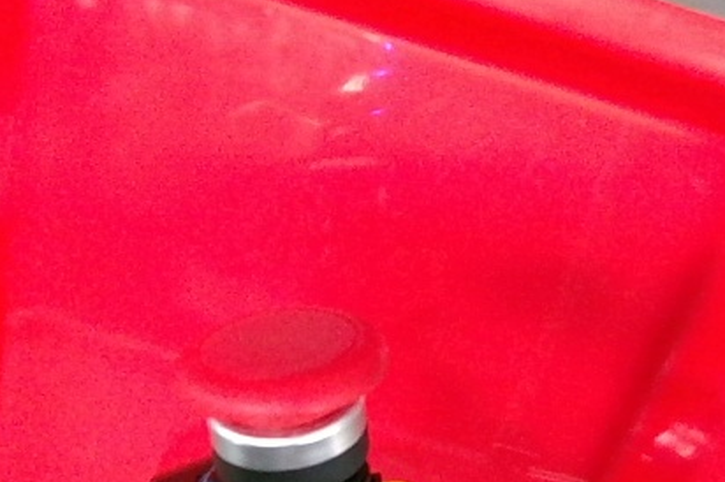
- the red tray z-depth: 0.199 meters
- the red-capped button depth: 0.126 meters
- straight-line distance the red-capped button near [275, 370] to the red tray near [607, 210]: 0.122 meters
